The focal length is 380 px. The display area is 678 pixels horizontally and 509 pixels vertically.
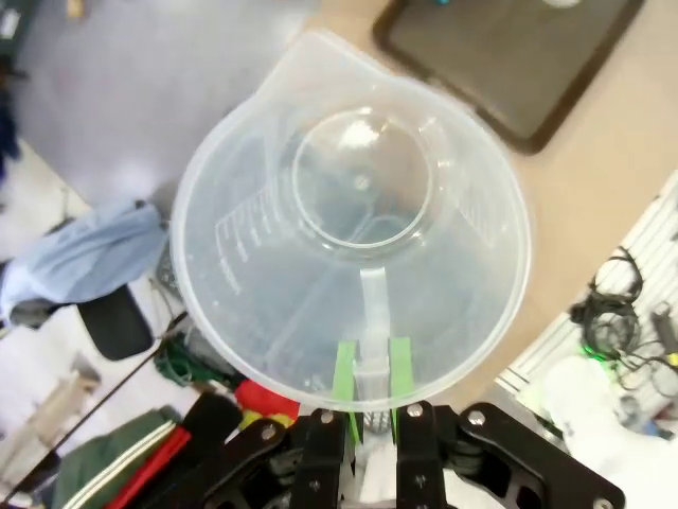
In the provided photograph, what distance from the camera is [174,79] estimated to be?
1.488m

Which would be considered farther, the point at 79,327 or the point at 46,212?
the point at 79,327

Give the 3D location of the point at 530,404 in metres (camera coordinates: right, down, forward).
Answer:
(0.437, 0.334, 0.776)

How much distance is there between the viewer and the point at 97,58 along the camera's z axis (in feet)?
4.978

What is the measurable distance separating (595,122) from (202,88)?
1517mm

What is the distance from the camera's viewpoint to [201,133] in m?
1.555

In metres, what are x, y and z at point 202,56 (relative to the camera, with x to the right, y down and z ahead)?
(-0.599, -0.879, 1.429)

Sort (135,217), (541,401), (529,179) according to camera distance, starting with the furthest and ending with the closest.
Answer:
(135,217)
(541,401)
(529,179)

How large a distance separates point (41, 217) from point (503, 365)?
8.740 ft

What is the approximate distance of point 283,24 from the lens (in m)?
1.326

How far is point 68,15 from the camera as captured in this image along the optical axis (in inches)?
56.96

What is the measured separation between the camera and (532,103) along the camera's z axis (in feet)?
1.528

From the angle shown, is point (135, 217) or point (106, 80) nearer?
point (135, 217)

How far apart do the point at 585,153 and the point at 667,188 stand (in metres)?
0.308

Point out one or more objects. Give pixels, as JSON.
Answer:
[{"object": "clear beaker", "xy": [351, 232]}]

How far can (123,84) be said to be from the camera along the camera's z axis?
60.76 inches

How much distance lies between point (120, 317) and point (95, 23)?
1527 mm

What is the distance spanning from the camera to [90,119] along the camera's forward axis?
5.405 ft
